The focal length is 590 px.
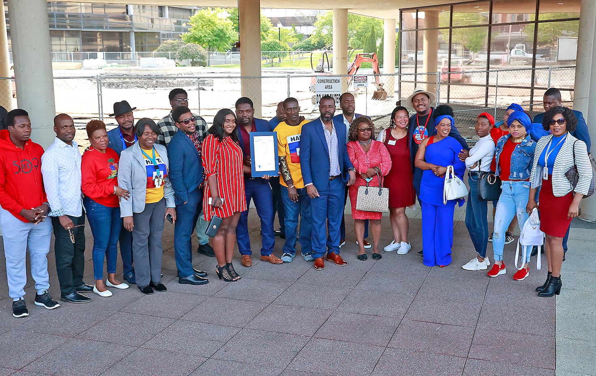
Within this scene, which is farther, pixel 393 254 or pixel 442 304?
pixel 393 254

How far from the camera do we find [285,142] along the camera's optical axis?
22.6 ft

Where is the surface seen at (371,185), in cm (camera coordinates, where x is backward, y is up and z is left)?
(-701, 3, -87)

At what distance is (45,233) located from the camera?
5.63 meters

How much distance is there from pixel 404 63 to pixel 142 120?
21.1 meters

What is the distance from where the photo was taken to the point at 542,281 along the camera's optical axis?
6.28 m

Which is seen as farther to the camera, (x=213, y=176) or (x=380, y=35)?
(x=380, y=35)

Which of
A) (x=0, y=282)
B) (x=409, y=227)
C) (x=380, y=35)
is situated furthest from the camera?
(x=380, y=35)

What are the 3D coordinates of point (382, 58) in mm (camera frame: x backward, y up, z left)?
(-66890, 14720, -9520)

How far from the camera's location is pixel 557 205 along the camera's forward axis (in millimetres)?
5641

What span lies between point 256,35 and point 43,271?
43.2 feet

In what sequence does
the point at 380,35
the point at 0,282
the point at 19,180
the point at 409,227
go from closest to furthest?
1. the point at 19,180
2. the point at 0,282
3. the point at 409,227
4. the point at 380,35

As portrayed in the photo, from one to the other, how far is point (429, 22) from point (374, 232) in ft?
59.7

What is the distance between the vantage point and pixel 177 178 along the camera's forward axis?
6.00 metres

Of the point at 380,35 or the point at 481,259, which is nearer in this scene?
the point at 481,259

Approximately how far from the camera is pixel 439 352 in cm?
474

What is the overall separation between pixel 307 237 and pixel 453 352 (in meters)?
2.79

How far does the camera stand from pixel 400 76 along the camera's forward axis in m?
22.9

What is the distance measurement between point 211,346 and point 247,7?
46.6 feet

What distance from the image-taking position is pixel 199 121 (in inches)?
270

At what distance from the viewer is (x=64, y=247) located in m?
5.70

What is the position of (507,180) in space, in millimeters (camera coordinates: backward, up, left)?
(-6250, 79, -2208)

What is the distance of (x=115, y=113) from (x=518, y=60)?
1666 centimetres
